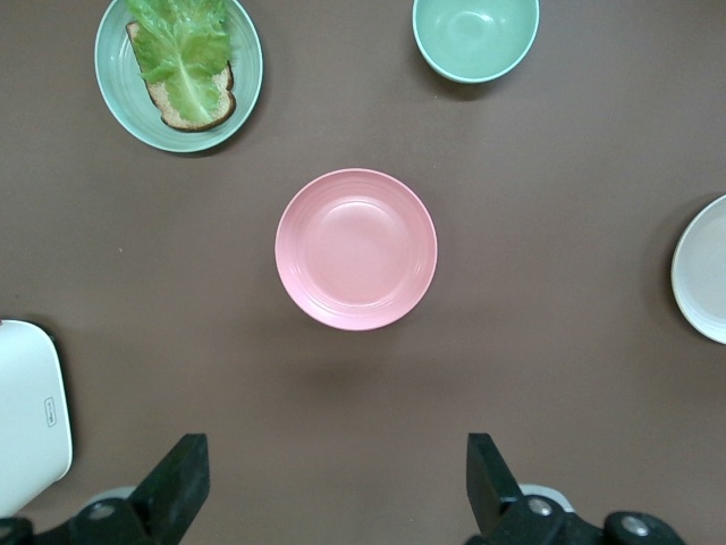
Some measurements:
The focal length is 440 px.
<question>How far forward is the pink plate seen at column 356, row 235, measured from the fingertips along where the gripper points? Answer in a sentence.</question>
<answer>Along the gripper's pointing direction, the pink plate seen at column 356, row 235 lies ahead of the fingertips by 40.2 cm.</answer>
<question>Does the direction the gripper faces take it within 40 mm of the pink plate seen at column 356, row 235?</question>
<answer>nope</answer>
